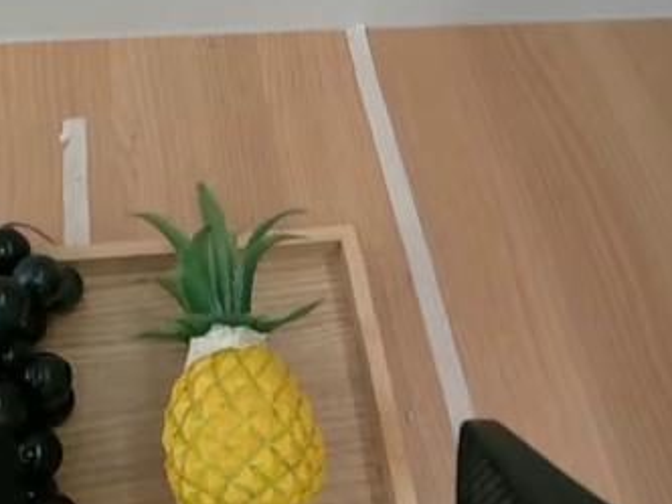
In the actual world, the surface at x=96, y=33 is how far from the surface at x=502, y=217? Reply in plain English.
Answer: About 24.8cm.
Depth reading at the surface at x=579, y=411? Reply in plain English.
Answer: Its depth is about 36.2cm.
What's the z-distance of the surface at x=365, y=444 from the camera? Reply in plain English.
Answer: Its depth is about 33.3cm.
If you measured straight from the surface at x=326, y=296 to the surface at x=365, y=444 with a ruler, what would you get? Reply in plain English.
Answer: 7.1cm
